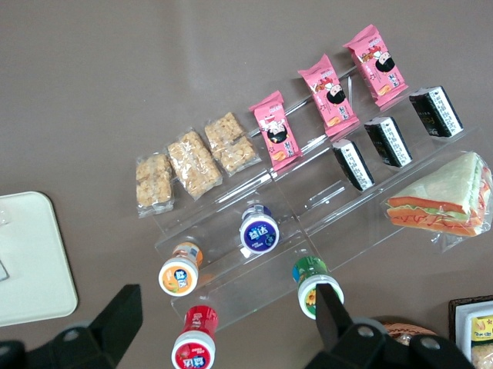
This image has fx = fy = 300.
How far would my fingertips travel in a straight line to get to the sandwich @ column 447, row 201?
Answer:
Around 30.3 cm, I'd say.
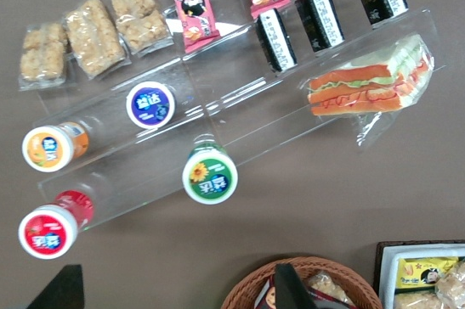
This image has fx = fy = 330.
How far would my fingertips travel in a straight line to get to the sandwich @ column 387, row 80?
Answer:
Around 25.5 cm, I'd say.
